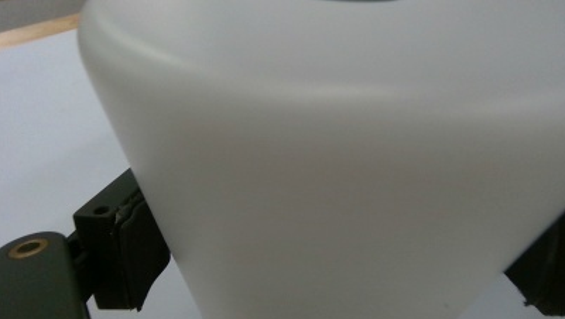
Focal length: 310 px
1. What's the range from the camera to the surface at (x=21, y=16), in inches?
48.8 inches
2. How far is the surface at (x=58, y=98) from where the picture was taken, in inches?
9.6 inches
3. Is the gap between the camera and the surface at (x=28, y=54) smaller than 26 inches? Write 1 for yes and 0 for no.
1
